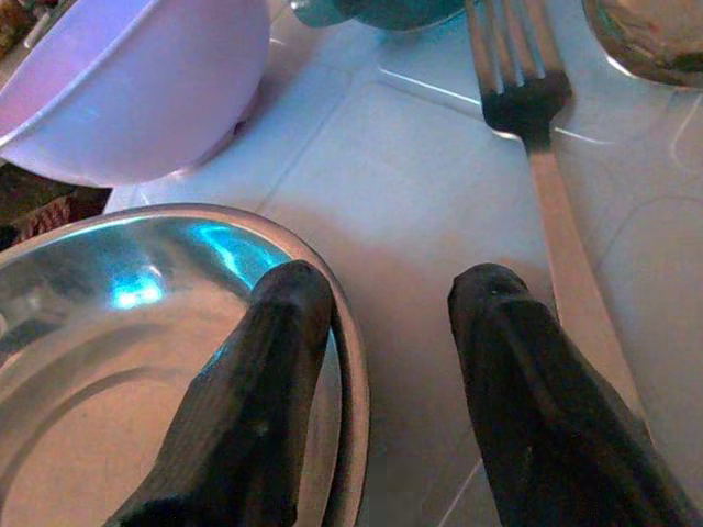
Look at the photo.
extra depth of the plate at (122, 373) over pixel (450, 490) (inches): 2.7
